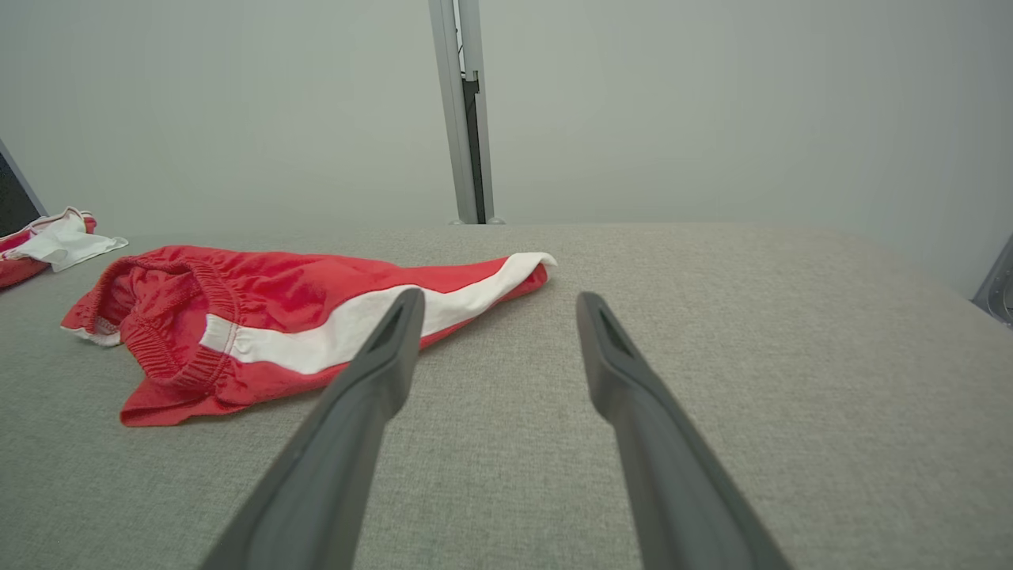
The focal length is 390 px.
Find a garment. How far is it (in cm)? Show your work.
Location: (240, 325)
Opposite edges: (125, 344), (551, 258)
Span in pixels = √((551 - 125)² + (344 - 258)²) = 435 px
Real span ≈ 27.7 cm
Distance from the camera = focal length × real span / span in pixels = 390 × 27.7 / 435 = 24.8 cm
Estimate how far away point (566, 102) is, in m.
0.637
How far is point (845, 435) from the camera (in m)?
0.185
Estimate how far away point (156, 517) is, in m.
0.174
